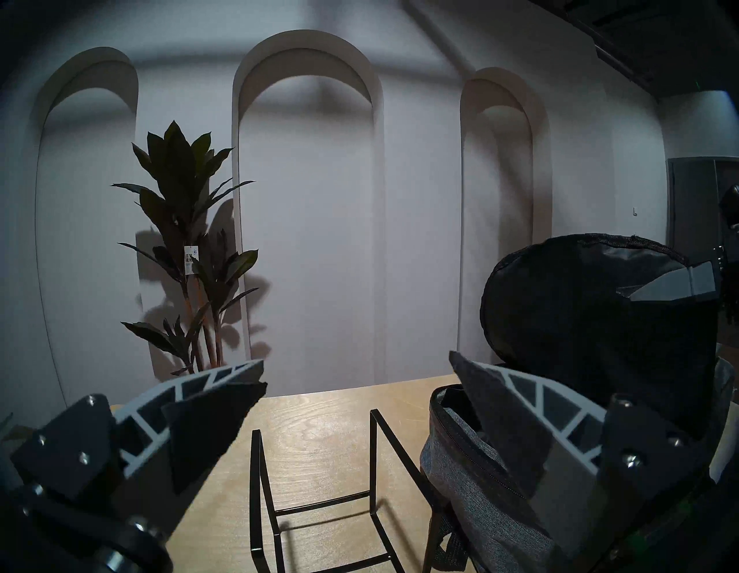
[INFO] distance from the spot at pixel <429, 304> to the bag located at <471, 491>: 1.530 metres
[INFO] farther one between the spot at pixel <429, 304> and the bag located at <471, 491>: the spot at pixel <429, 304>
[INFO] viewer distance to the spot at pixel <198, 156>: 1.039 metres
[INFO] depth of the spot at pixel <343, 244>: 1.715 metres
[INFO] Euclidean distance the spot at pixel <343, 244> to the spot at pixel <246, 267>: 0.603 metres
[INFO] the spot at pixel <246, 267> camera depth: 1.348 metres
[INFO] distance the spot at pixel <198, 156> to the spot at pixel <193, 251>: 0.404 metres
